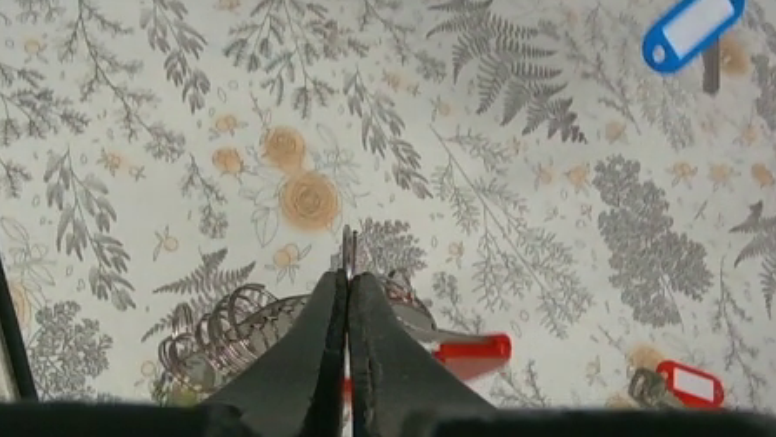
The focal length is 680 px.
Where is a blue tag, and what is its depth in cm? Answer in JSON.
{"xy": [714, 7], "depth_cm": 25.6}
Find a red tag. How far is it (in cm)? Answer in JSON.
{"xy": [693, 387], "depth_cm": 44.8}
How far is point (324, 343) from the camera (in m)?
0.100
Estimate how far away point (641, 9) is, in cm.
59.2
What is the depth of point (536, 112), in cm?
51.4
